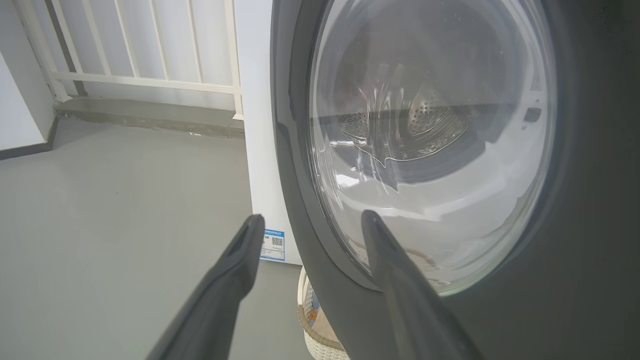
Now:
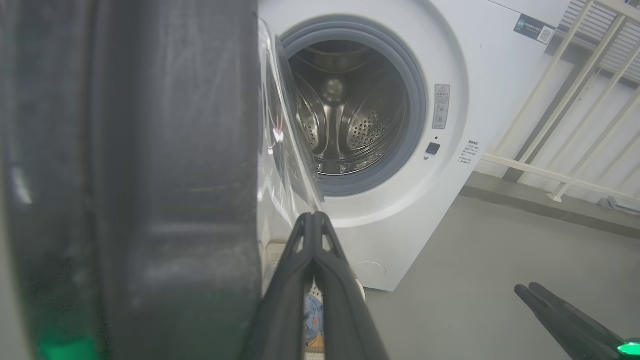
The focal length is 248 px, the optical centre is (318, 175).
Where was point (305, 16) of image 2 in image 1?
out of view
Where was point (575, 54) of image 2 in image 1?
out of view
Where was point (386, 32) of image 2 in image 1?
out of view
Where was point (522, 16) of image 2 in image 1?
out of view
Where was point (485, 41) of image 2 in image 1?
out of view
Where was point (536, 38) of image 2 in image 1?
out of view
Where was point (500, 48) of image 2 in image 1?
out of view
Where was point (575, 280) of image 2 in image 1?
out of view
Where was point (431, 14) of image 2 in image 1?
out of view
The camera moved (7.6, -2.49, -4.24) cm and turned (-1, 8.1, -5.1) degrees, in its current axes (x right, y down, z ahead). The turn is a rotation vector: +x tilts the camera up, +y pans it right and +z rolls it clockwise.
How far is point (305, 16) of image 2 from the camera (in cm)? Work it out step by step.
Same point in image 1: out of view, so can't triangulate
Depth by eye ≈ 36.5 cm
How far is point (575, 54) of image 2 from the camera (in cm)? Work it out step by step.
Same point in image 1: out of view, so can't triangulate
Depth by eye ≈ 105.0 cm
